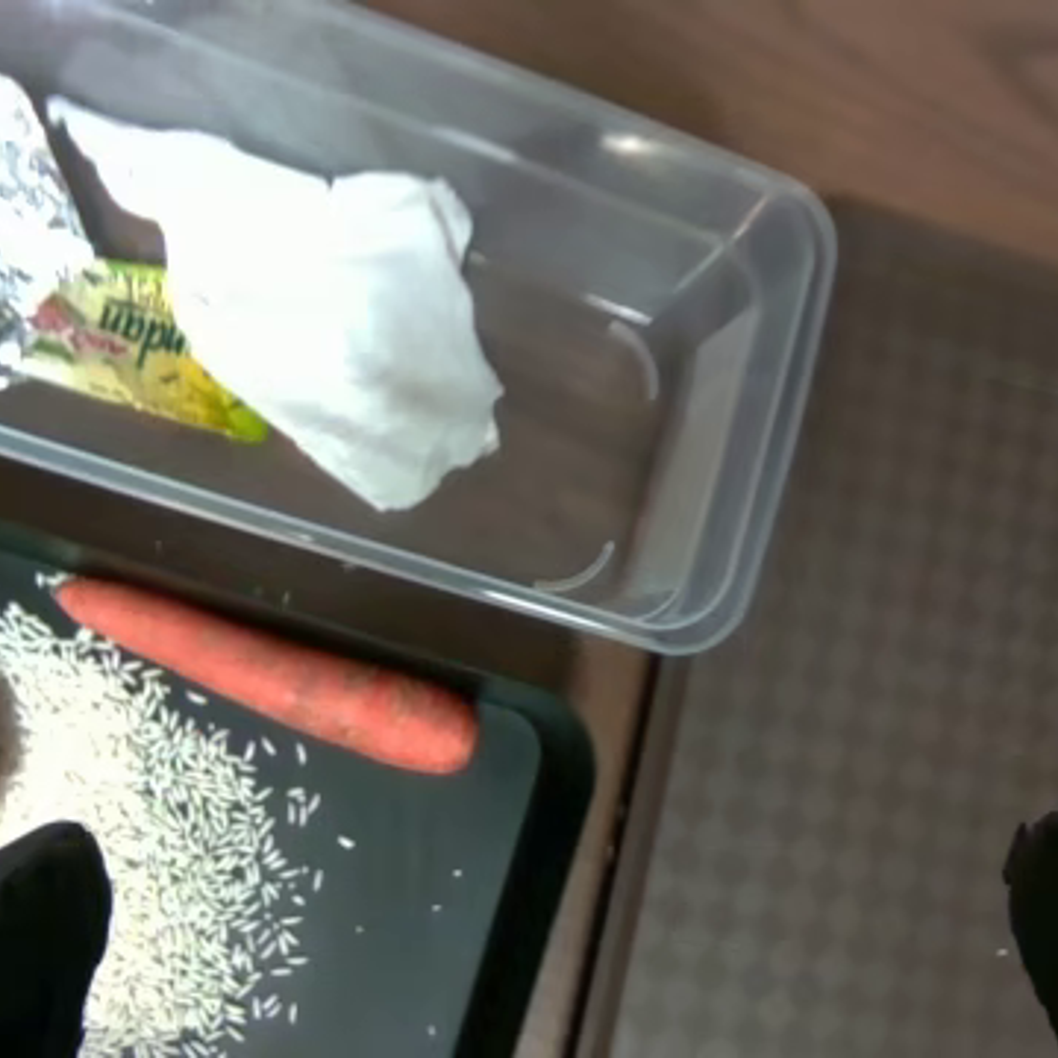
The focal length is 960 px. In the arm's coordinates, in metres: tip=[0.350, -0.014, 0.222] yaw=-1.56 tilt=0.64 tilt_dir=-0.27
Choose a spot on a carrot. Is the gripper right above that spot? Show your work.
Carrot: pixel (342, 700)
Where the gripper would land: (422, 739)
Gap right in the picture: about -0.025 m
Gap up in the picture: about 0.011 m
Picture right, in the arm's axes = (cos(yaw), sin(yaw)) = (cos(-1.56), sin(-1.56)) = (0.011, -1.000)
Picture up, in the arm's axes = (-sin(yaw), cos(yaw)) = (1.000, 0.011)
Move = gap right * picture right + gap up * picture up = -0.025 * (0.011, -1.000) + 0.011 * (1.000, 0.011) = (0.011, 0.025) m
Target = tip + move = (0.350, -0.014) + (0.011, 0.025) = (0.361, 0.011) m
Length of the move = sqrt(0.011^2 + 0.025^2) = 0.027 m
Lined up (within 0.02 m)? 0.027 >= 0.02, so no
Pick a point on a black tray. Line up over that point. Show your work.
Black tray: pixel (421, 941)
Where the gripper would land: (422, 739)
Gap right in the picture: about 0.003 m
Gap up in the picture: about -0.066 m
Picture right, in the arm's axes = (cos(yaw), sin(yaw)) = (cos(-1.56), sin(-1.56)) = (0.011, -1.000)
Picture up, in the arm's axes = (-sin(yaw), cos(yaw)) = (1.000, 0.011)
Move = gap right * picture right + gap up * picture up = 0.003 * (0.011, -1.000) + (-0.066) * (1.000, 0.011) = (-0.066, -0.004) m
Target = tip + move = (0.350, -0.014) + (-0.066, -0.004) = (0.284, -0.018) m
Length of the move = sqrt((-0.066)^2 + (-0.004)^2) = 0.066 m
Lined up before the move (within 0.02 m)? 0.066 >= 0.02, so no
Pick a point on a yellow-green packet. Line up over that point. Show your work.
Yellow-green packet: pixel (107, 351)
Where the gripper would land: (422, 739)
Gap right in the picture: about -0.101 m
Gap up in the picture: about 0.117 m
Picture right, in the arm's axes = (cos(yaw), sin(yaw)) = (cos(-1.56), sin(-1.56)) = (0.011, -1.000)
Picture up, in the arm's axes = (-sin(yaw), cos(yaw)) = (1.000, 0.011)
Move = gap right * picture right + gap up * picture up = -0.101 * (0.011, -1.000) + 0.117 * (1.000, 0.011) = (0.116, 0.102) m
Target = tip + move = (0.350, -0.014) + (0.116, 0.102) = (0.466, 0.088) m
Length of the move = sqrt(0.116^2 + 0.102^2) = 0.154 m
Lined up before the move (within 0.02 m)? 0.154 >= 0.02, so no
